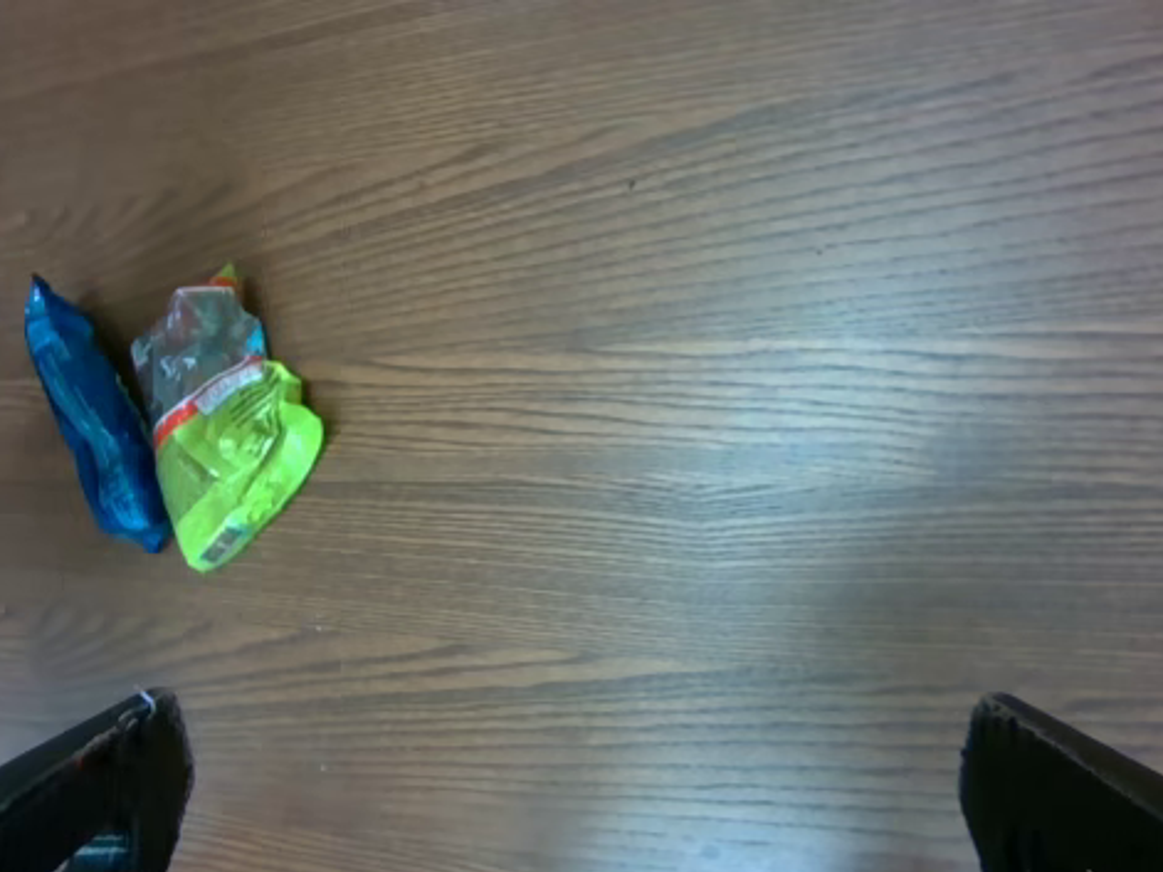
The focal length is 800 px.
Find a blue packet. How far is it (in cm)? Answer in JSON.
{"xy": [92, 406], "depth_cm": 50.4}
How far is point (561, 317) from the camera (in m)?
0.439
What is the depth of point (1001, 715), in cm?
8.7
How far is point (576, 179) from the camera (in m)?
0.439
